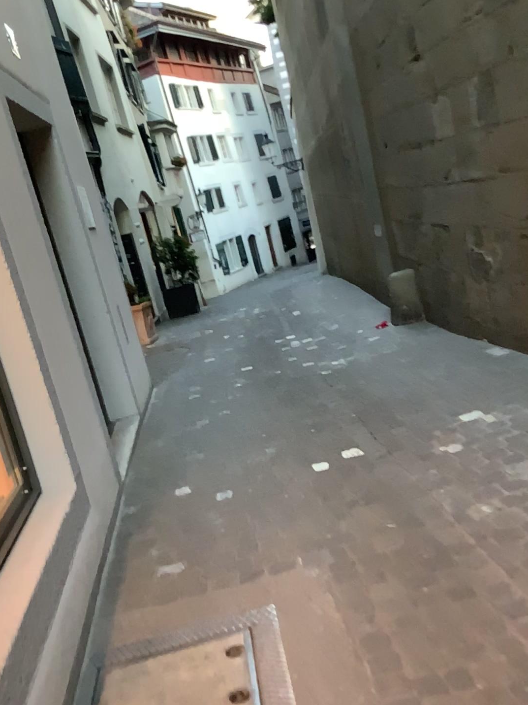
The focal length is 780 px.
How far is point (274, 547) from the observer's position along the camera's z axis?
303 cm

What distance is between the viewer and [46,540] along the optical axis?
2592 millimetres

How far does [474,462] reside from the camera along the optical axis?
341 cm

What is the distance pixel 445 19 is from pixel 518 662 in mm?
3981

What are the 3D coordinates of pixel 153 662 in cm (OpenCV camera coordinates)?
(-34, 95, 241)

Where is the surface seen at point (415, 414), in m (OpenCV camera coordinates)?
(0.81, 0.33, 4.25)

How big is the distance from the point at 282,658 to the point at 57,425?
4.62 ft

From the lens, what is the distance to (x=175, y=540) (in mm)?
3284

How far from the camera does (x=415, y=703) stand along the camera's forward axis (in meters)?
1.99

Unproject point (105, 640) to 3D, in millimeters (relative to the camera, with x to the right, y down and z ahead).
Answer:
(-528, 955, 2602)

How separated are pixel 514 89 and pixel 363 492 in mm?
2293

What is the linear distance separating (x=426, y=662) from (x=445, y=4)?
4.01 meters

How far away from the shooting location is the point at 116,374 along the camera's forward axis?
16.2 feet

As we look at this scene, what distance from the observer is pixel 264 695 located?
214cm

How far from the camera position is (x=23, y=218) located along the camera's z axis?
3370mm

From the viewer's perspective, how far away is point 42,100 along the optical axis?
4.70 meters
